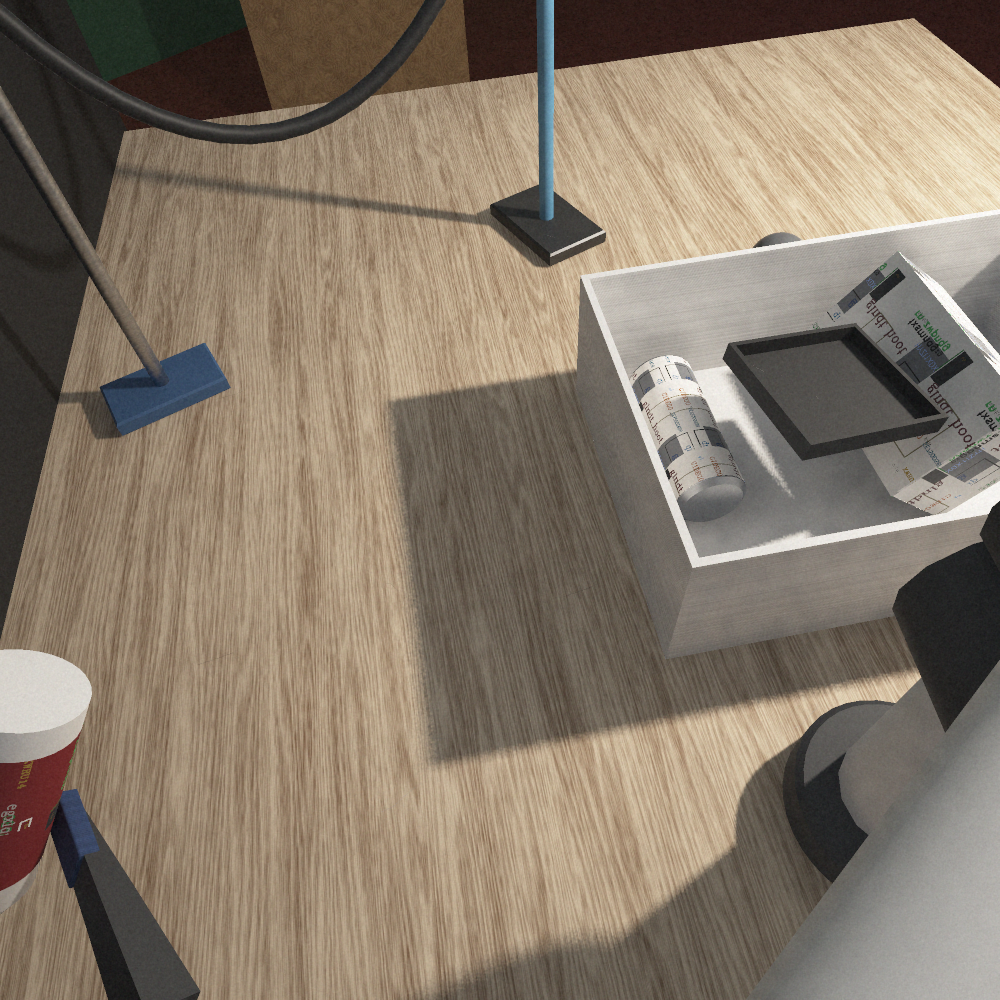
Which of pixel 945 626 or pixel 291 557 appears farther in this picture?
pixel 291 557

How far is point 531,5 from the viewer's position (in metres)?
2.75

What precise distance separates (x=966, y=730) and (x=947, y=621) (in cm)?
7.4

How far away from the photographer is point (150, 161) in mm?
925

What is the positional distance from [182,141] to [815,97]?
800mm

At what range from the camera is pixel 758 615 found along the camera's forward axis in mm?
471

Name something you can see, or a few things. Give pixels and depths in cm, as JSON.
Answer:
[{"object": "box", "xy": [942, 373], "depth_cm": 50.6}]

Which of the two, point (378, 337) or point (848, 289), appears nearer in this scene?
point (848, 289)

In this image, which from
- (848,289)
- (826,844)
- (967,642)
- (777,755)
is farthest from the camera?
(848,289)

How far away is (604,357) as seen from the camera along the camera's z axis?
526 millimetres

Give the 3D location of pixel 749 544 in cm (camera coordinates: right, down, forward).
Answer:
(18.4, 3.3, 54.8)

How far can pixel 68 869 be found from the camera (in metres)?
0.34

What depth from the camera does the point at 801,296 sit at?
0.61 m

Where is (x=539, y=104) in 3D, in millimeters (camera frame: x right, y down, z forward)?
(36, -365, 687)

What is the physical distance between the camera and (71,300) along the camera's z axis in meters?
0.74

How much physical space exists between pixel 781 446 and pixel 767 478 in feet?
0.12

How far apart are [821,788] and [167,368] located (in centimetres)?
61.7

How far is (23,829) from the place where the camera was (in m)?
0.32
